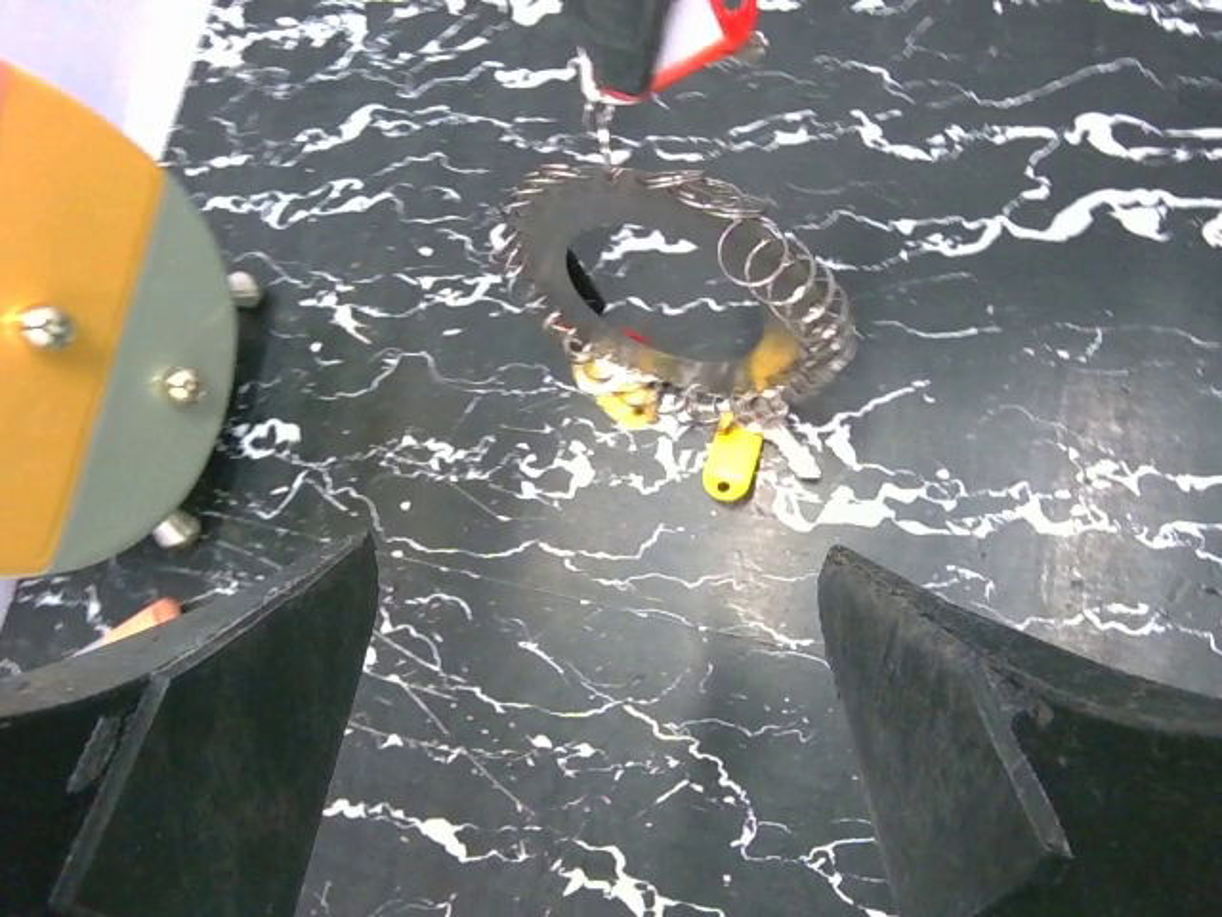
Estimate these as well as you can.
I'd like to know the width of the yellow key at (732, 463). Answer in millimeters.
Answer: approx. 24 mm
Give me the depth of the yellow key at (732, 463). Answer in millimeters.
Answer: approx. 353 mm
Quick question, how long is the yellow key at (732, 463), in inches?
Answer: approx. 1.4 in
